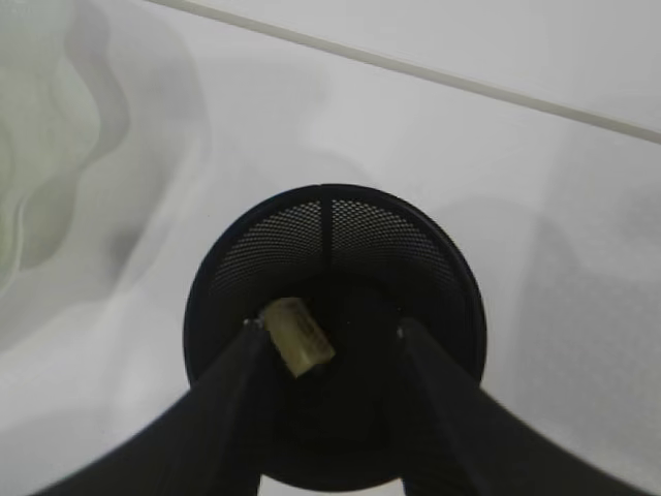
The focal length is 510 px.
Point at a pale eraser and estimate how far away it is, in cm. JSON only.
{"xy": [298, 334], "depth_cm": 22.0}
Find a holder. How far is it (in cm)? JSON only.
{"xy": [331, 200], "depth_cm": 15.8}
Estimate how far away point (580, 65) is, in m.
0.278
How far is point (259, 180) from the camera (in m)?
0.261
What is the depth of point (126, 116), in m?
0.278
